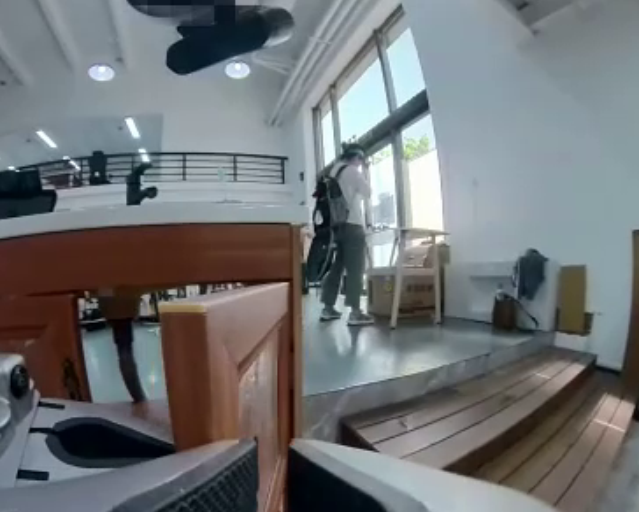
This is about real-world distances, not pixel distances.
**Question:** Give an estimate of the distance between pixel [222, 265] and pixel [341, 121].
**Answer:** Approximately 637 cm.

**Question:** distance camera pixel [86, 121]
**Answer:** Approximately 542 cm.

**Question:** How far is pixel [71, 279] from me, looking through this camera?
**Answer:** Approximately 25 cm.

